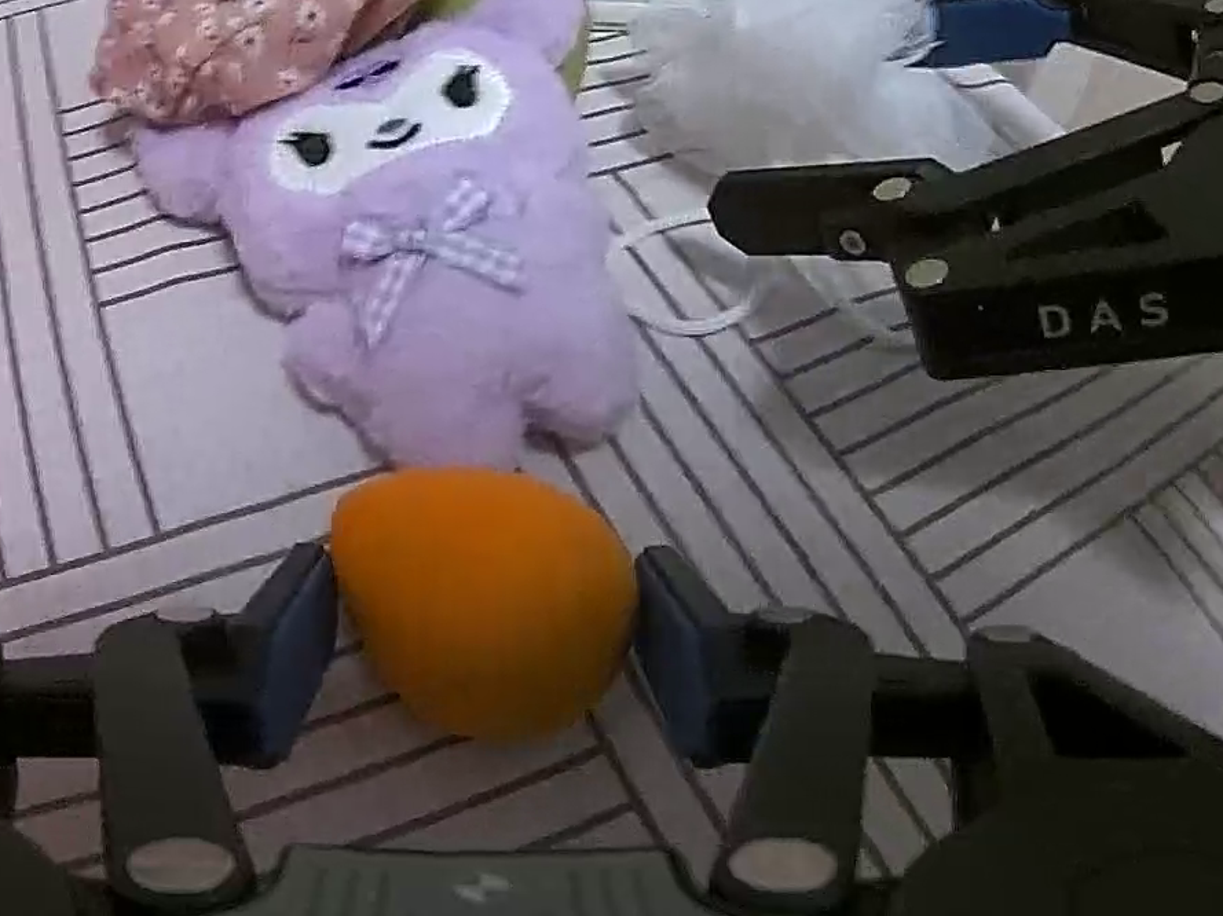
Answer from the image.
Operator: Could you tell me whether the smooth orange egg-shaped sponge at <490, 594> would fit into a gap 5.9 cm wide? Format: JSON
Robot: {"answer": true}
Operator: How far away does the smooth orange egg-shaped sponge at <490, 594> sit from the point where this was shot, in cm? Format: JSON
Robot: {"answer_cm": 13.2}
